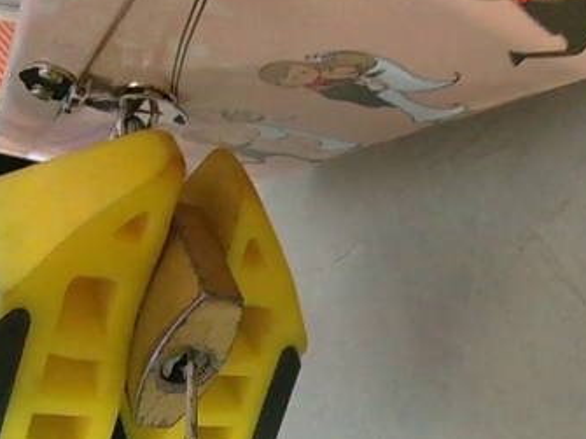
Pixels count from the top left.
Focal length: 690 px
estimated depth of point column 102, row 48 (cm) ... 12.8
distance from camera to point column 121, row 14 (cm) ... 11.5
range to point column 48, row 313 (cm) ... 10.3
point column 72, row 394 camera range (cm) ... 10.8
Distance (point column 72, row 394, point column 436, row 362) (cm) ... 10.8
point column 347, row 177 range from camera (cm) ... 23.3
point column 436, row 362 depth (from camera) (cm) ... 18.8
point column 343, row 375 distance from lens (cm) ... 22.8
